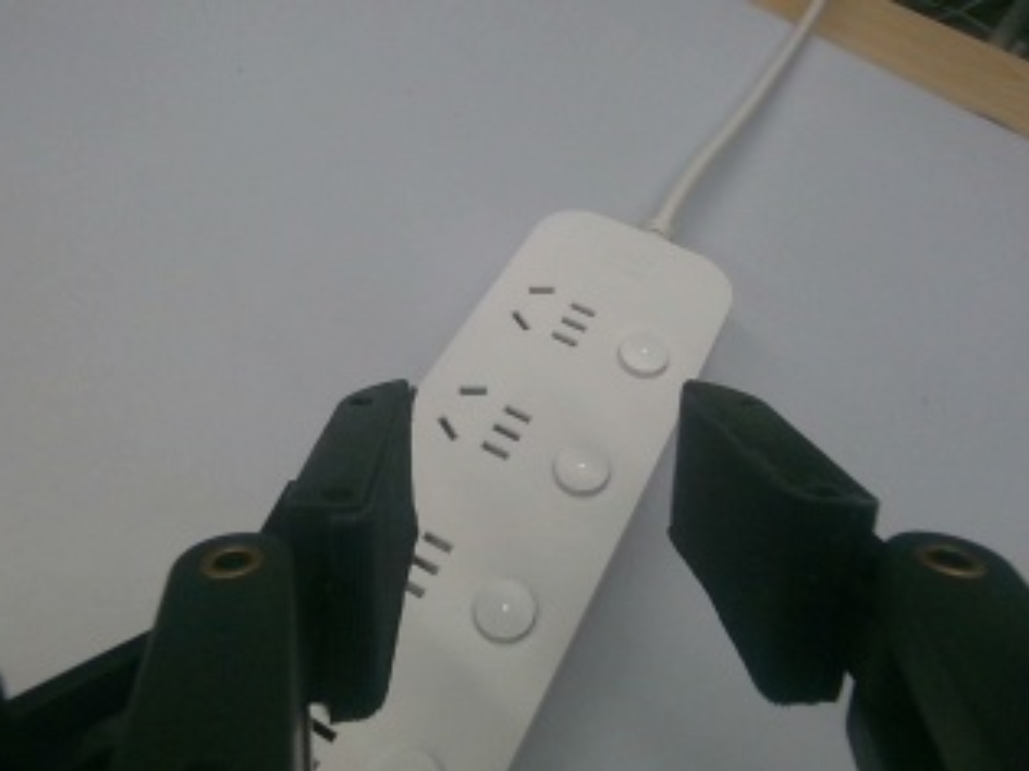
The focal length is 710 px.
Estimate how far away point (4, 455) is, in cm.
21.9
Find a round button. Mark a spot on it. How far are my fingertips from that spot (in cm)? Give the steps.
Where the fingertips would meet: pixel (522, 433), depth ≈ 11.2 cm
Round button: pixel (504, 606), depth ≈ 16.6 cm
Forward = object depth - fingertip depth = 16.6 - 11.2 = 5.4 cm
Right of the fingertips ≈ 0.0 cm
Down from the fingertips ≈ 4.4 cm
Straight-line distance = √(forward² + right² + down²) = √(5.4² + 0.0² + 4.4²) = 7.0 cm
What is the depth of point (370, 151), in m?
0.30
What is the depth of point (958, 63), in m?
0.34
